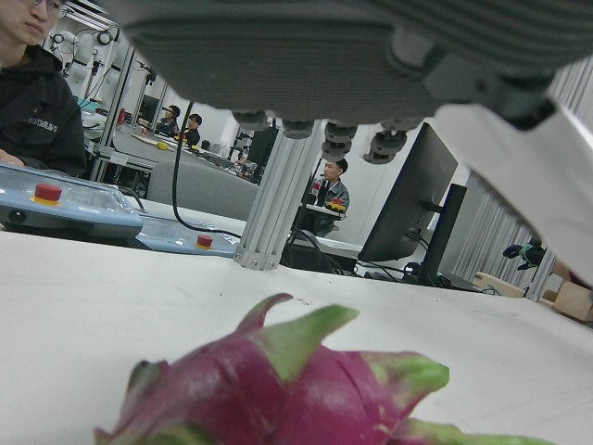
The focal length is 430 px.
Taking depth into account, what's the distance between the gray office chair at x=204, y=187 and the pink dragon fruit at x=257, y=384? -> 52.1in
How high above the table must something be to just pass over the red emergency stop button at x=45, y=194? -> 1.3in
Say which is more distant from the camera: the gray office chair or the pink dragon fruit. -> the gray office chair
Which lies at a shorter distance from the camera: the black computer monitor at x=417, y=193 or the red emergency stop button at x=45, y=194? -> the red emergency stop button
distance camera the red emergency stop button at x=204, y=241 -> 32.3in
